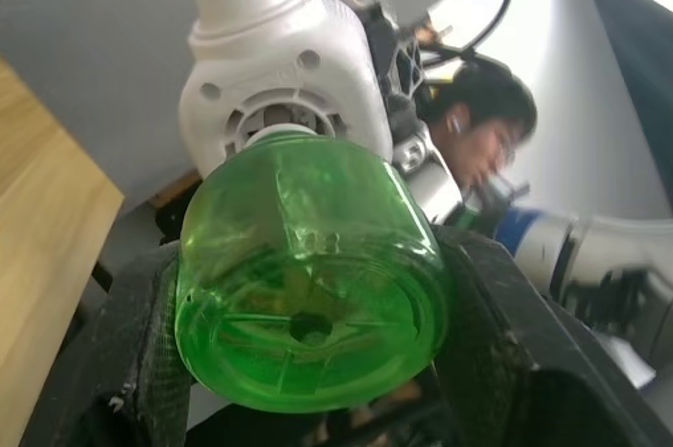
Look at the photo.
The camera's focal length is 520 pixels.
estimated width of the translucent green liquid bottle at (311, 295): 1.6 in
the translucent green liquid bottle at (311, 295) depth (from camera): 3.0 in
